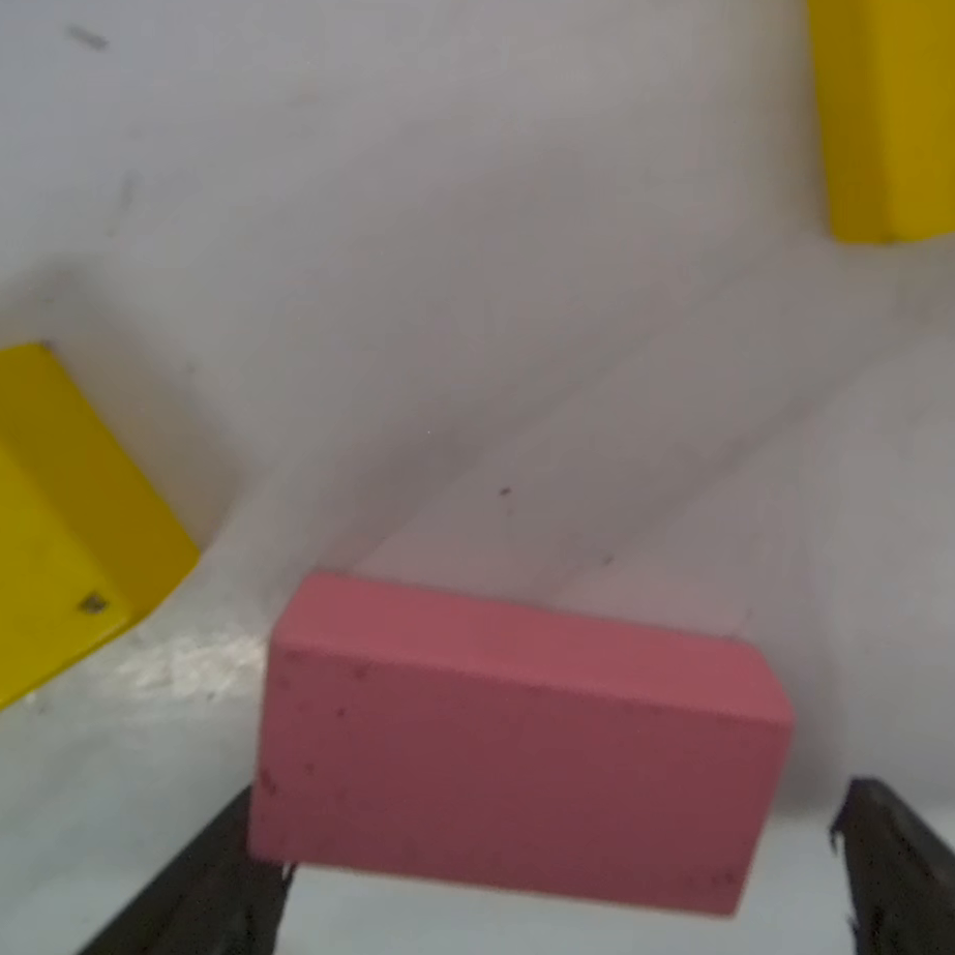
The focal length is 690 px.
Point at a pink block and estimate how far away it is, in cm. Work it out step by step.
Location: (497, 745)
Opposite edges: (263, 713), (778, 775)
Apparent size = sqrt((778 - 263)^2 + (775 - 713)^2) = 519 px
Actual size: about 5.7 cm
Distance from the camera = focal length * actual size / apparent size = 690 * 5.7 / 519 = 7.6 cm
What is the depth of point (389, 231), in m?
0.079
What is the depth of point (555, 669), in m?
0.077
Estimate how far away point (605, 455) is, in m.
0.088
